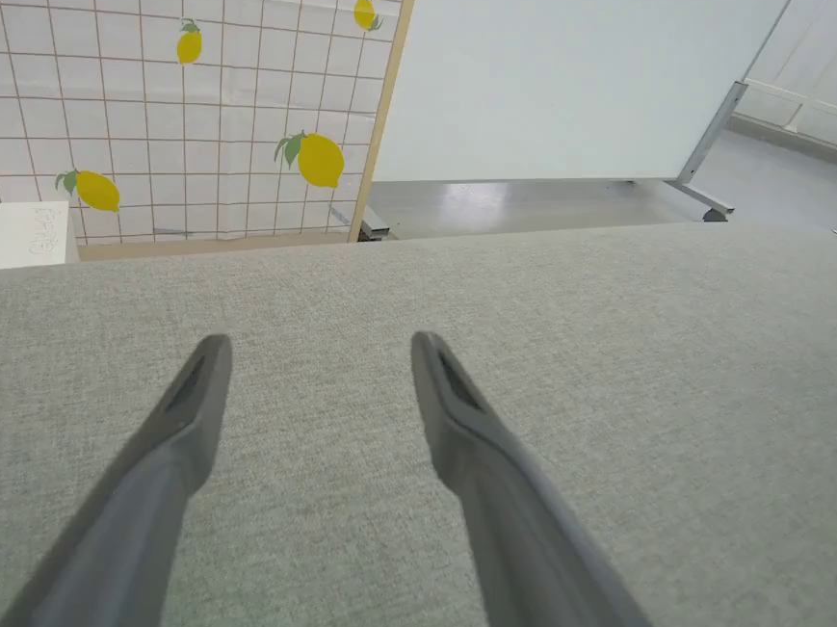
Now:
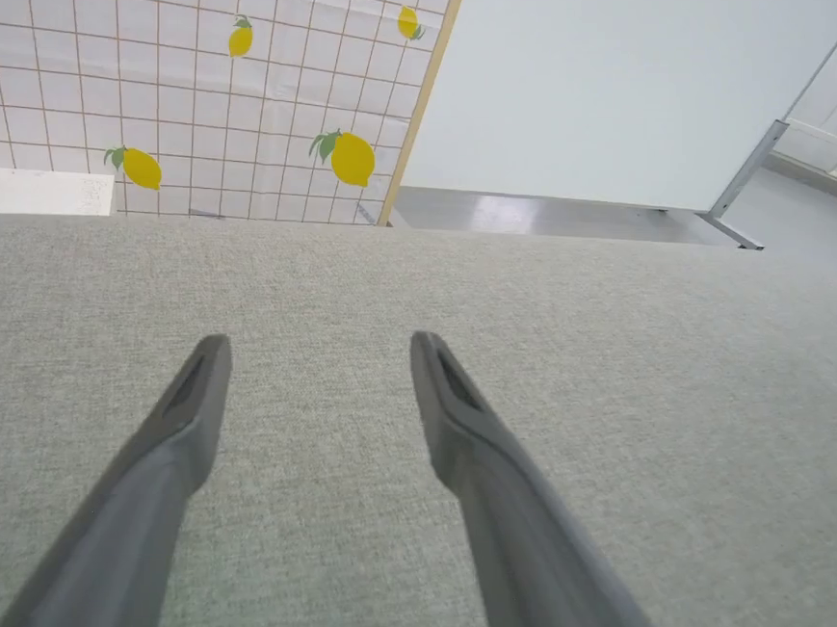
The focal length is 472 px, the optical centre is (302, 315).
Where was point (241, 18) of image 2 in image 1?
[187, 22]
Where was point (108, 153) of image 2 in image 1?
[59, 178]
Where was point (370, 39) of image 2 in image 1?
[326, 33]
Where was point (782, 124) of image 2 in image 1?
[741, 85]
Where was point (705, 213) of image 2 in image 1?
[673, 180]
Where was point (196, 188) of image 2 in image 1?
[158, 206]
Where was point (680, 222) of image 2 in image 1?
[649, 190]
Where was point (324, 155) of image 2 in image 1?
[290, 159]
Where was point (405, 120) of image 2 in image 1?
[370, 115]
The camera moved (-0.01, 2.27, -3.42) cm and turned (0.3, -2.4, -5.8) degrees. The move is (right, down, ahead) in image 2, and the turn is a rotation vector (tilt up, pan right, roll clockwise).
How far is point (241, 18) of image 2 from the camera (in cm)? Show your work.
Same point in image 1: (187, 22)
Lens distortion: small
Corrected for the turn = (187, 22) rotated by (-0.3, 2.4, 5.8) degrees = (238, 19)
Disparity in x = 238 − 241 = -3 px, too small to triangulate
Estimated depth ≈ 61.1 cm
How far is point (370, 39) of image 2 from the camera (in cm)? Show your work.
Same point in image 1: (326, 33)
Lens distortion: small
Corrected for the turn = (326, 33) rotated by (-0.3, 2.4, 5.8) degrees = (374, 40)
Disparity in x = 374 − 370 = 4 px, too small to triangulate
Estimated depth ≈ 66.4 cm
